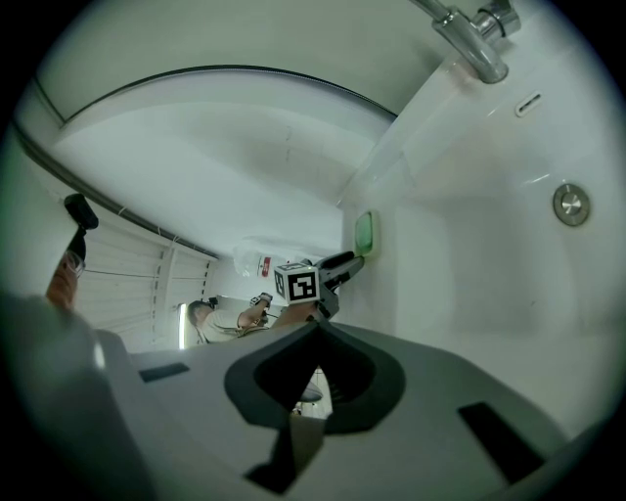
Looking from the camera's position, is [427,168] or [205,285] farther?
[205,285]

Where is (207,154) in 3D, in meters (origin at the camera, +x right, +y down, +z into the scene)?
(-0.308, -0.273, 0.326)

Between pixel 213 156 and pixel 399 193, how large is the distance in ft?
1.635

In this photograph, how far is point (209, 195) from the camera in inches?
21.75

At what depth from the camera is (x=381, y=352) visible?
0.201ft

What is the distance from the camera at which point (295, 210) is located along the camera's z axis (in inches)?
25.13

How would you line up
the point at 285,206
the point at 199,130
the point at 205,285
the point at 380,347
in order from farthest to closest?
the point at 205,285, the point at 285,206, the point at 199,130, the point at 380,347

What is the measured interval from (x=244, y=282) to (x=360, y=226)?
10.274 ft

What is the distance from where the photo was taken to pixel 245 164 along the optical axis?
376 mm

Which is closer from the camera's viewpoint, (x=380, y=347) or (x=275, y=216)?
(x=380, y=347)

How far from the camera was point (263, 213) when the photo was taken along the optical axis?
0.694 m

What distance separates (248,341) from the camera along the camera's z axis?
0.071 metres

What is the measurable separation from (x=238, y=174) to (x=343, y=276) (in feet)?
1.466

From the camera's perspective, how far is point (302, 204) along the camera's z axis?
22.51 inches

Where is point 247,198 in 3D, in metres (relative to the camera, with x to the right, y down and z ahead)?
(-0.277, -0.209, 0.562)

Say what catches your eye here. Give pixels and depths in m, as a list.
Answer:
- dish (363, 234): 0.366 m

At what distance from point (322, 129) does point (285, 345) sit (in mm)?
358

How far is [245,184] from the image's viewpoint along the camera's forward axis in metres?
0.473
